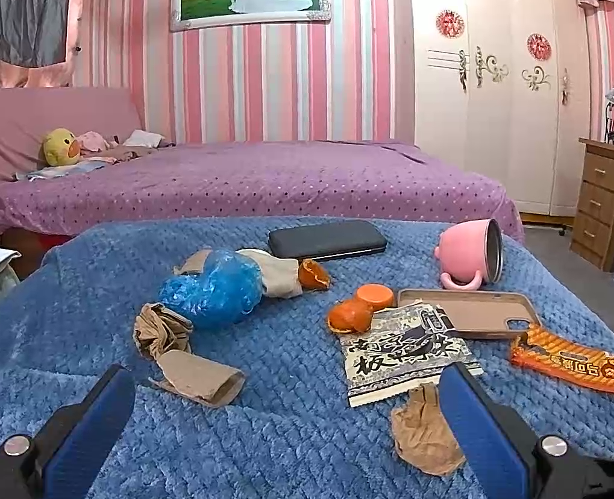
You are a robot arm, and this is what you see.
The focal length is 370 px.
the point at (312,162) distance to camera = 150.8cm.
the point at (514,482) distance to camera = 5.9cm.
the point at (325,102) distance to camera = 290.1cm.
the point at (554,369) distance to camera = 25.0cm.
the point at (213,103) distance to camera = 290.8cm.
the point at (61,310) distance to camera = 33.7cm.
